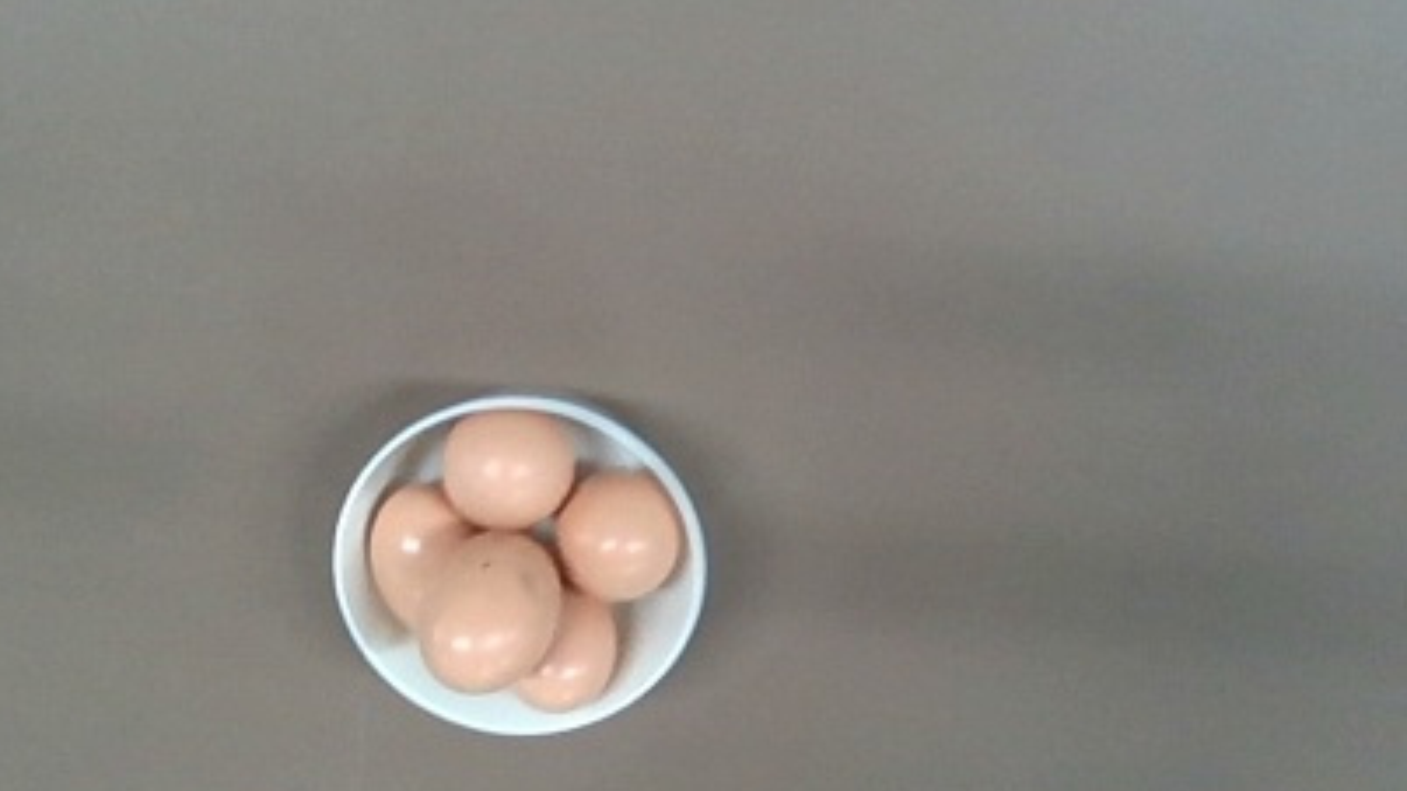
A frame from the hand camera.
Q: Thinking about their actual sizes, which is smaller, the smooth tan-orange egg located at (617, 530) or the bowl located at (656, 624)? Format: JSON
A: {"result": "smooth tan-orange egg"}
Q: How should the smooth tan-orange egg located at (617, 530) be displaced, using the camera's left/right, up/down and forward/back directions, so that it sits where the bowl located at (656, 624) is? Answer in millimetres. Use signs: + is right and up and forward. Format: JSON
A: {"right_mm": 12, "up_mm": -34, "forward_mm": 30}
